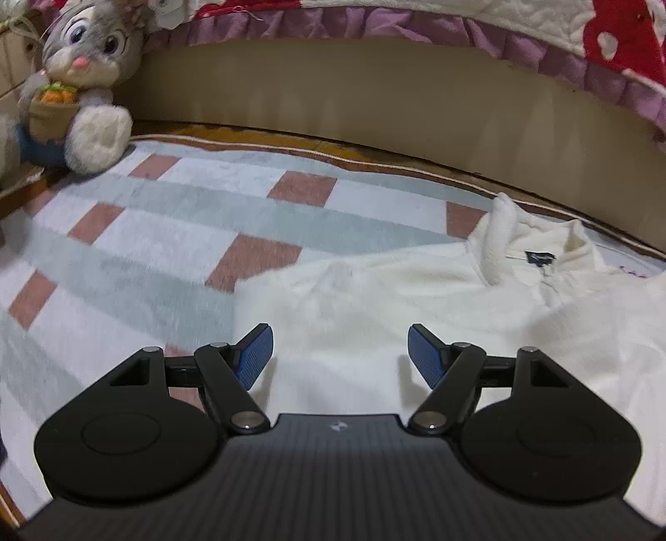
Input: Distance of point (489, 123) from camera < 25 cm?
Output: no
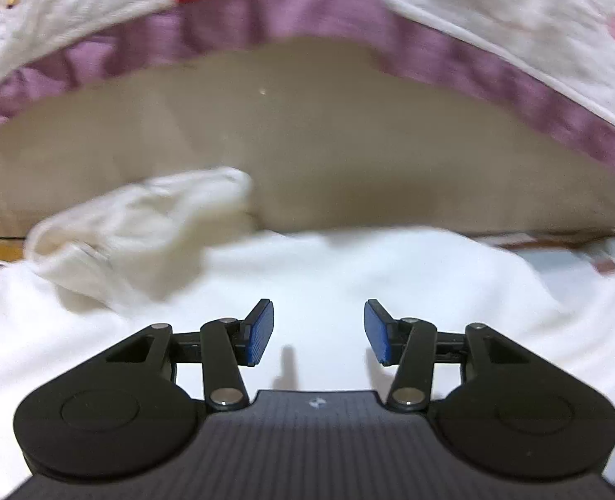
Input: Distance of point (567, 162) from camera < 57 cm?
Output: yes
